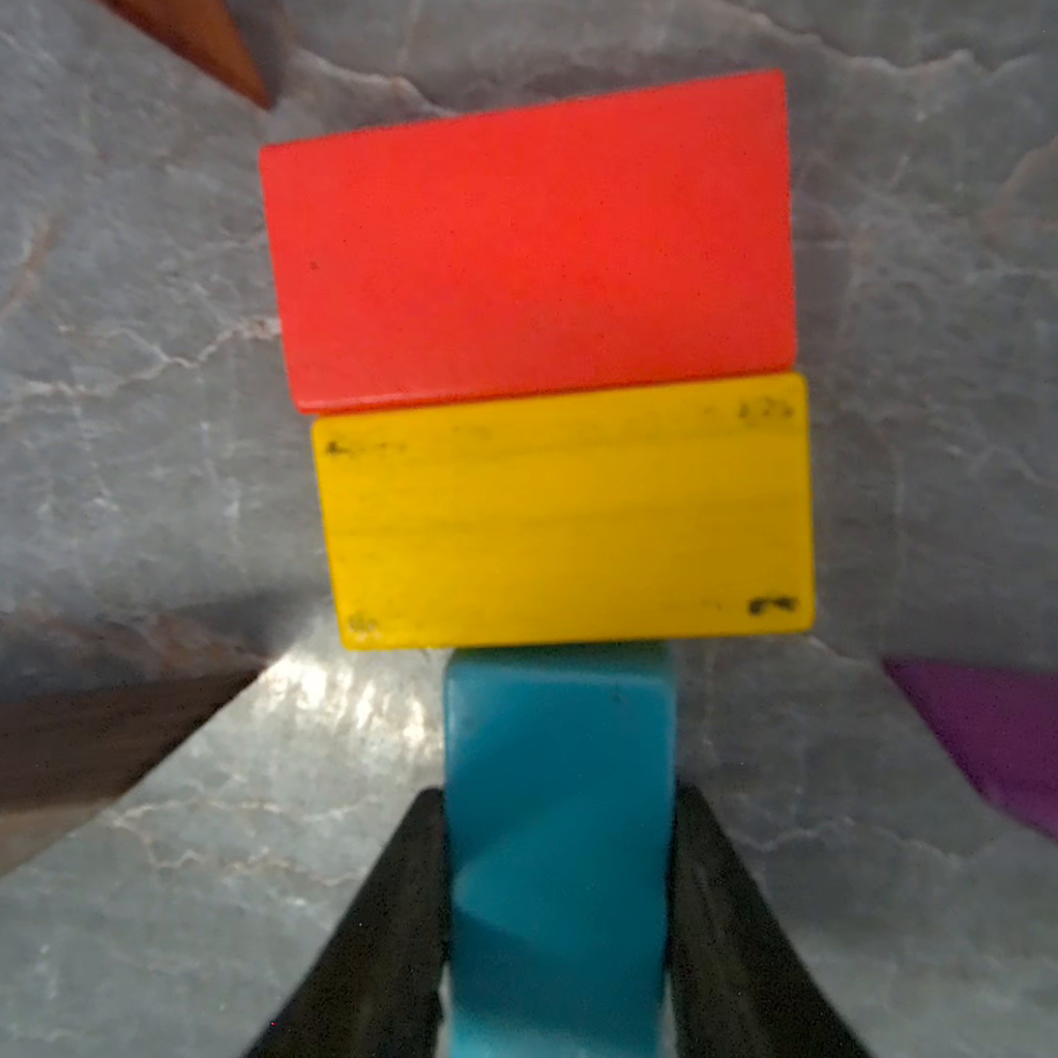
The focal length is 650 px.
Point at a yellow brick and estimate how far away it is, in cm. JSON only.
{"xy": [581, 515], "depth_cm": 7.6}
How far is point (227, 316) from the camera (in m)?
0.093
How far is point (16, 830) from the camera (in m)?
0.077
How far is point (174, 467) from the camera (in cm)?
9.7
